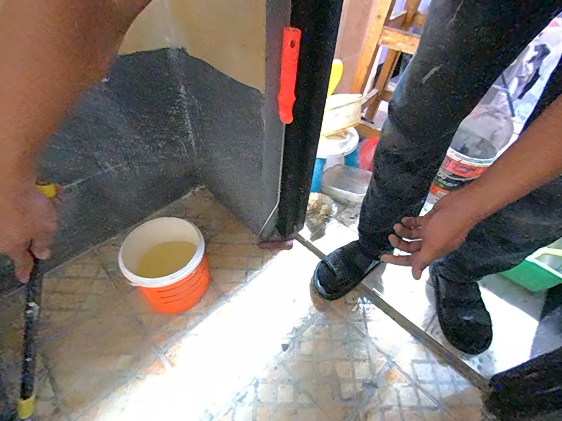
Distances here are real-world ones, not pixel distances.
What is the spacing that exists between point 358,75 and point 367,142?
24.5 centimetres

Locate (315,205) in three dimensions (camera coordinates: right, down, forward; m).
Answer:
(0.117, -0.016, 0.939)

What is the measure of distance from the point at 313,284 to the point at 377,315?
0.643ft

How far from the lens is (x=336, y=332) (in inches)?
29.59

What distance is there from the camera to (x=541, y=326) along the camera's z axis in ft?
2.41

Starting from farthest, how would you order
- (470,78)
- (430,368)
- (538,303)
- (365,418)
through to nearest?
(538,303)
(430,368)
(365,418)
(470,78)

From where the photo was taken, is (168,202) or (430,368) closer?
(430,368)

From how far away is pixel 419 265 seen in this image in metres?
0.44

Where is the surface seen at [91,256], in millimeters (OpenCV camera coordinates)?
(-589, 143, 869)

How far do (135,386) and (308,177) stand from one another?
65.7 centimetres

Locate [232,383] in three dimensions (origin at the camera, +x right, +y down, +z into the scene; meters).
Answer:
(-0.114, 0.409, 0.660)

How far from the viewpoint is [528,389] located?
0.53 m

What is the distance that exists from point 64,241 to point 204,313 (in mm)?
455

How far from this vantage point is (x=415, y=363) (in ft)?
2.34

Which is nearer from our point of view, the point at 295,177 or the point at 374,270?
the point at 295,177

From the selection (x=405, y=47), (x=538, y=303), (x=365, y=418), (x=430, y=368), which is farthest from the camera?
(x=405, y=47)

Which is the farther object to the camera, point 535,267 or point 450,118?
point 535,267

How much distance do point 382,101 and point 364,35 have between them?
0.32m

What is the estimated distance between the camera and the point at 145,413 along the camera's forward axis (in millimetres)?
617

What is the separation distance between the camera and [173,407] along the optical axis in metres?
0.63

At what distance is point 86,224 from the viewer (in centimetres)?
83.1

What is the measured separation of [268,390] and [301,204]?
18.97 inches

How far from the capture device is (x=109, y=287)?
80.4 cm
